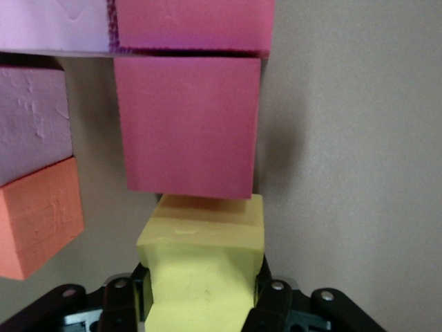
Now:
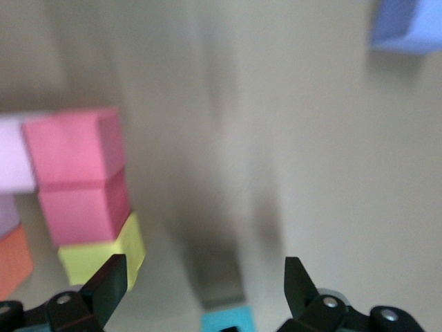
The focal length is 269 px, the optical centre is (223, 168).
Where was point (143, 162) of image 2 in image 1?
[303, 61]
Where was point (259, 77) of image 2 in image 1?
out of view
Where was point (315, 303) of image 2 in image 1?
on the gripper
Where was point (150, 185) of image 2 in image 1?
[306, 110]
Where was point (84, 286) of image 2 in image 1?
on the gripper
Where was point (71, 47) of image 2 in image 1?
out of view
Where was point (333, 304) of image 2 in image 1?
on the gripper
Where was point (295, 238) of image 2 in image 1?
out of view
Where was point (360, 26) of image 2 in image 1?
out of view
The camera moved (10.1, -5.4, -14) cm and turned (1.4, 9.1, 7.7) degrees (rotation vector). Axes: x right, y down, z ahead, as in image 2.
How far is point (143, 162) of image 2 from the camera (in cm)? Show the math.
Same point in image 1: (303, 61)
Lens distortion: small
Corrected for the turn = (303, 61) rotated by (-1.4, -9.1, -7.7) degrees = (244, 65)
Shift in x = 244 − 143 = 101 px
Pixels from centre = 244 − 223 = 21 px
Depth = (focal length × move right − pixels from centre × move ahead) / shift = (269 × 10.1 − 21 × (-14)) / 101 = (2716.9 − (-294)) / 101 = 3010.9 / 101 = 29.8 cm
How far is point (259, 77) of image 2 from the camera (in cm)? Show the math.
Same point in image 1: out of view, so can't triangulate
Depth ≈ 27.4 cm
